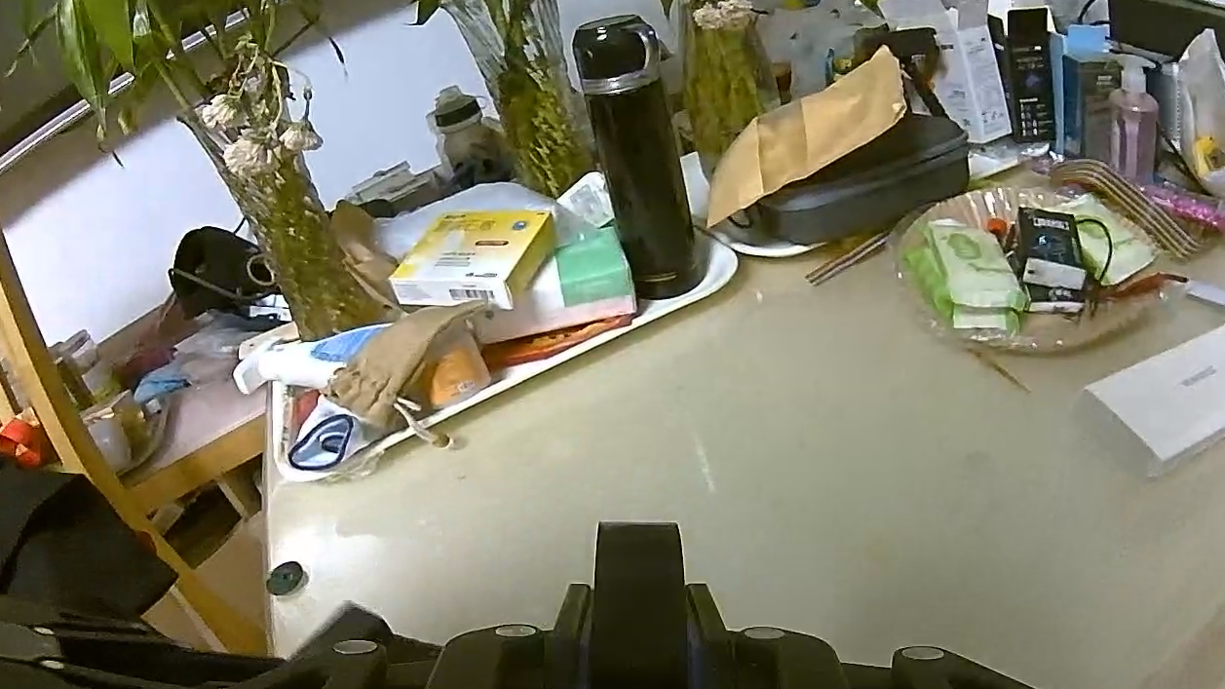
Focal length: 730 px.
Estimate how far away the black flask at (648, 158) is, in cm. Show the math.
True size ≈ 6.5 cm
Endpoints: (601, 171), (679, 151)
Apparent size = √((679 − 601)² + (171 − 151)²) = 81 px
Distance = focal length × true size / apparent size = 730 × 6.5 / 81 = 58.6 cm
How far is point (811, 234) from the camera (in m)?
0.597
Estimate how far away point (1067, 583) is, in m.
0.328
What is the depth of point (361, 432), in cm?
51.0
